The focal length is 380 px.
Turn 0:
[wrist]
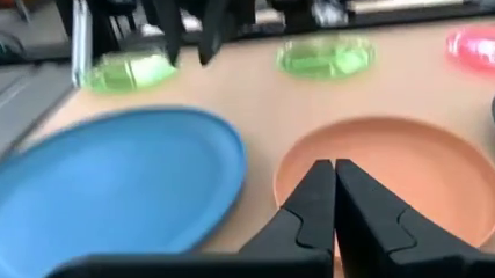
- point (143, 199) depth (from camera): 351 millimetres.
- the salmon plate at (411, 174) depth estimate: 336 millimetres.
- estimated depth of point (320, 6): 712 millimetres.
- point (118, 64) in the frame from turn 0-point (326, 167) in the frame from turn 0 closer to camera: Point (326, 167) in the frame from turn 0.
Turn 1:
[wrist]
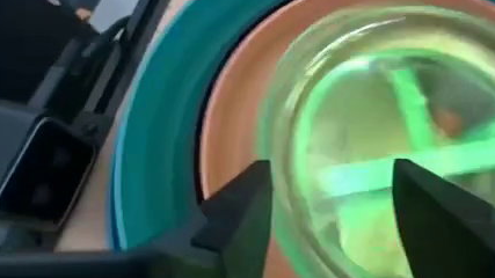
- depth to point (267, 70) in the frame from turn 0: 573 millimetres.
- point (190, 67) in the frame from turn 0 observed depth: 621 millimetres.
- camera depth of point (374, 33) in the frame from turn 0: 640 millimetres.
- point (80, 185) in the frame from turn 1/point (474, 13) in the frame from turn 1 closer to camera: Point (474, 13) in the frame from turn 1.
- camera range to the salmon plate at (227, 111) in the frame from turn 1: 144 millimetres.
